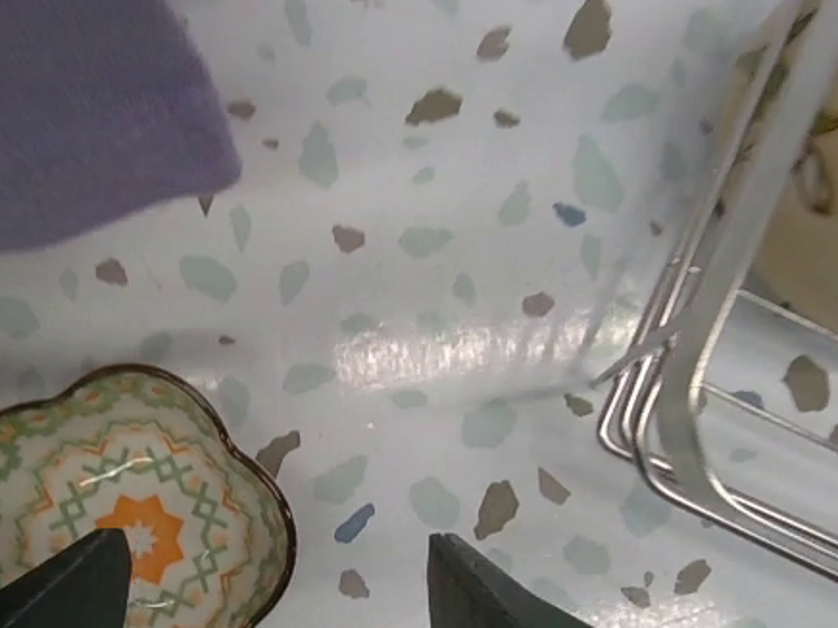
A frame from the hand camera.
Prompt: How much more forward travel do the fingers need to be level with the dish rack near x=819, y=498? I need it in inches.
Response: approx. 2.5 inches

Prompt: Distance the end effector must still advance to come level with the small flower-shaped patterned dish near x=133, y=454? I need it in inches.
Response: approx. 2.8 inches

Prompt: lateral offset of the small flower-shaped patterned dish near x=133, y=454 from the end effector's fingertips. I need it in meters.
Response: left by 0.050 meters

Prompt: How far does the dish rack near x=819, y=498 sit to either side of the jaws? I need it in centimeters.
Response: right by 17.3 centimeters

